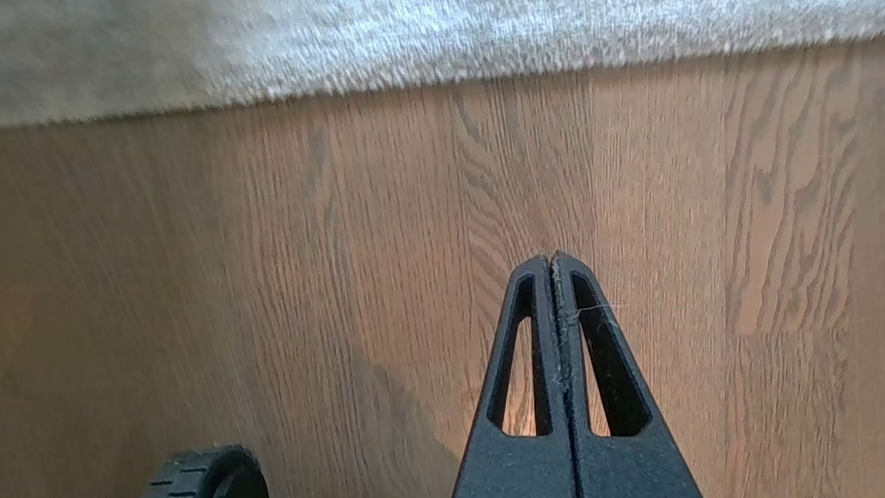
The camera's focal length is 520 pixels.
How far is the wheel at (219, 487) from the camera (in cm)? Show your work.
Actual size ≈ 11.1 cm
Edge pixels: (144, 491), (265, 485)
Size in pixels = √((265 − 144)² + (491 − 485)²) = 121 px
Distance from the camera = focal length × actual size / size in pixels = 520 × 11.1 / 121 = 47.7 cm
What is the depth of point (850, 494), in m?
0.554
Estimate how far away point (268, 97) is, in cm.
47.6
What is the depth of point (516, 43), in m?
0.459
